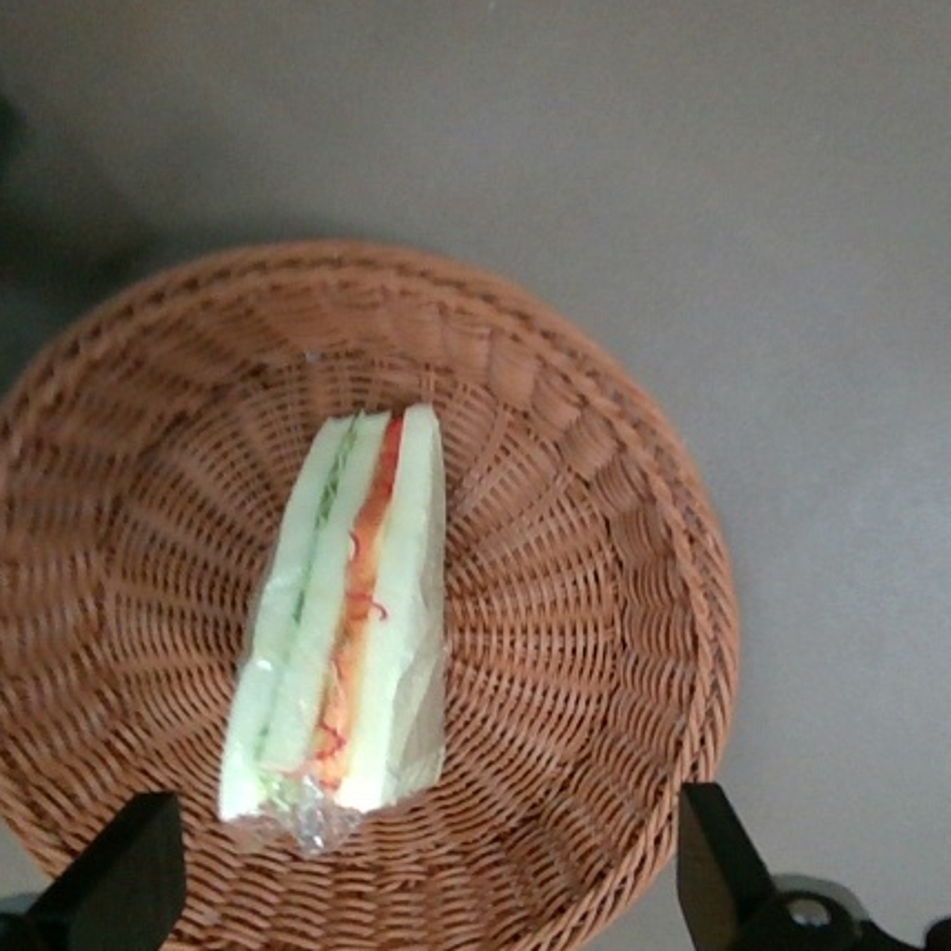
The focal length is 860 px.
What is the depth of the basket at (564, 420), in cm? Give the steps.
Physical size ≈ 28.9 cm
Opposite edges: (19, 382), (661, 867)
Size in the image = √((661 − 19)² + (867 − 382)²) = 805 px
Distance from the camera = focal length × physical size ÷ size in the image = 860 × 28.9 ÷ 805 = 30.9 cm
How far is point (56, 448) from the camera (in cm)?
31.6
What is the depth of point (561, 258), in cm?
34.3
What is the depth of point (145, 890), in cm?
13.0
